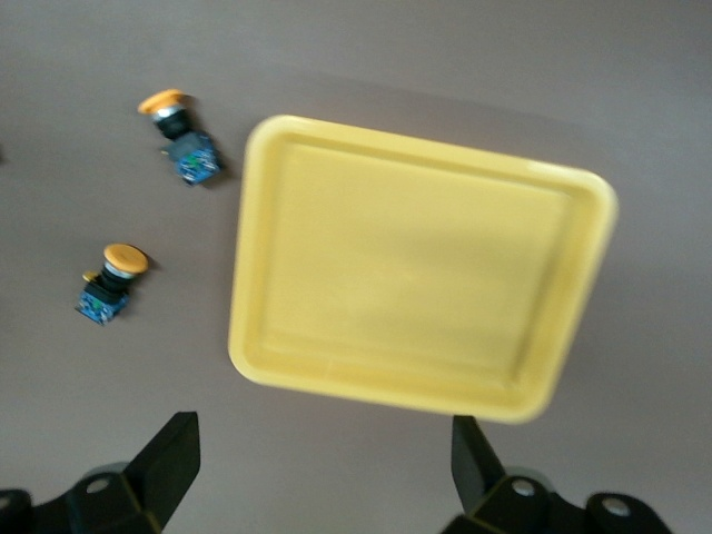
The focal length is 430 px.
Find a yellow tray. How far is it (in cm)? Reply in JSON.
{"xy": [416, 273], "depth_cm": 43.4}
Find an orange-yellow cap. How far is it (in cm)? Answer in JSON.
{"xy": [169, 97], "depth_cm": 35.9}
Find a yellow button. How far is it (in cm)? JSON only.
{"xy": [125, 256], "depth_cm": 40.8}
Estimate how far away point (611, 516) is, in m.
0.093
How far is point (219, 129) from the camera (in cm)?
39.6
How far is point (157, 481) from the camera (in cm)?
11.7
